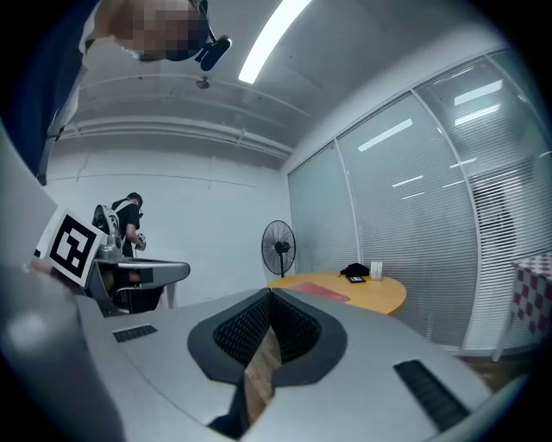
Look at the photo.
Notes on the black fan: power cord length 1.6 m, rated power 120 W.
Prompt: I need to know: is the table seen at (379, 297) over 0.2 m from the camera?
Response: yes

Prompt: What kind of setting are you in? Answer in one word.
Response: Office

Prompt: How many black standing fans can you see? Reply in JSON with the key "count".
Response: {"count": 1}

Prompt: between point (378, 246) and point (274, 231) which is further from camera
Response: Comparing point (378, 246) with point (274, 231), the object at greater depth is point (274, 231).

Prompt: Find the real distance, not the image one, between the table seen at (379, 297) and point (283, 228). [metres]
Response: Point (283, 228) lies at a distance from the table seen at (379, 297) of about 1.47 m.

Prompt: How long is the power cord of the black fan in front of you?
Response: The black fan's power cord is 1.6 m long.

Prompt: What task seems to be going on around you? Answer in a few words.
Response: People handling gripper devices

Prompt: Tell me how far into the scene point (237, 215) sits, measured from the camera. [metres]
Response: From the lens, point (237, 215) is about 1.96 m away.

